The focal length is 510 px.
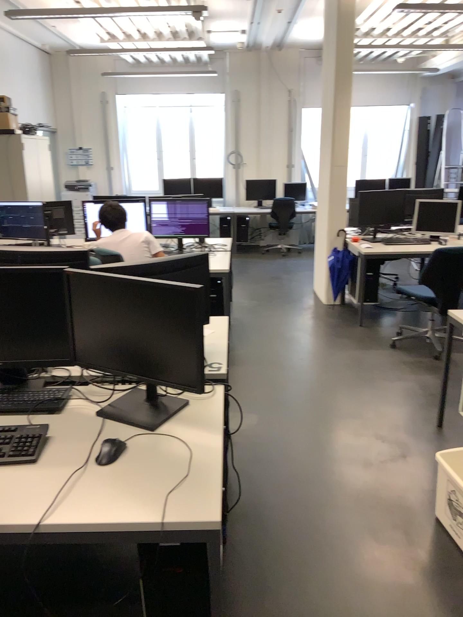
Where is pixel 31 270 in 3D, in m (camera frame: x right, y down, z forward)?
(-0.72, -0.12, 1.86)

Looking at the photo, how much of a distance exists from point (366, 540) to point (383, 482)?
439mm

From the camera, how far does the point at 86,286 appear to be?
179 cm

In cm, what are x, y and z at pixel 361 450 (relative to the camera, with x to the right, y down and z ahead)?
(73, 83, 286)

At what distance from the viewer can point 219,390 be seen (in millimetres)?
2041

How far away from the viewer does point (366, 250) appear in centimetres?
488

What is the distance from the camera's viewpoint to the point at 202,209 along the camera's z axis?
4777mm

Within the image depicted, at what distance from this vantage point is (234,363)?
13.2 feet

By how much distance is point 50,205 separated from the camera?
15.5ft

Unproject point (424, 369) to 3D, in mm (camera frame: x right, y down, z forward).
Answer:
(1500, 519, 3975)

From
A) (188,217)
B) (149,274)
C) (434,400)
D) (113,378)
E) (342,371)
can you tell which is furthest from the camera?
(188,217)

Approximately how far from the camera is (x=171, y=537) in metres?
1.55

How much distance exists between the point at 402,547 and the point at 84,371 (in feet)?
4.95

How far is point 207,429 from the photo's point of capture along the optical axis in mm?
1697

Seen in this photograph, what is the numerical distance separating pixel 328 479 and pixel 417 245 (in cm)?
296

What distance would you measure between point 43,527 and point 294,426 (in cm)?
205

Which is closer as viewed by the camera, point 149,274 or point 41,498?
point 41,498

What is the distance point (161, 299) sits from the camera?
5.40ft

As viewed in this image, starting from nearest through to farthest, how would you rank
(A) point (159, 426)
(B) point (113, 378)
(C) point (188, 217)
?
(A) point (159, 426) → (B) point (113, 378) → (C) point (188, 217)

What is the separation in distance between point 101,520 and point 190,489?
0.24 metres

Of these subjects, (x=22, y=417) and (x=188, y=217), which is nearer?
(x=22, y=417)

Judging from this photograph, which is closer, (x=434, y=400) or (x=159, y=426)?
(x=159, y=426)

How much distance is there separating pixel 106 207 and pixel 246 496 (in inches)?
110
